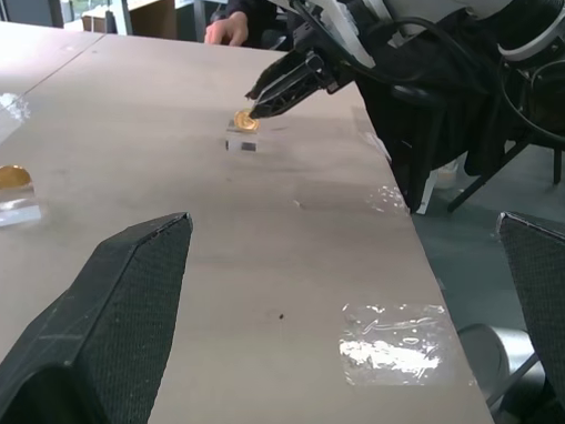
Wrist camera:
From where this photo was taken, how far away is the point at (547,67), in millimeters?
330 mm.
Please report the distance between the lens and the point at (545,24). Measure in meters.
0.315 m.
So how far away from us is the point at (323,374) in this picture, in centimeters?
21.2 cm.
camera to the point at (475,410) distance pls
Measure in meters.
0.205 m.
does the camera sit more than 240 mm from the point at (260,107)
Yes.
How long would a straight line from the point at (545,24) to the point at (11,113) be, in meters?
0.464 m.
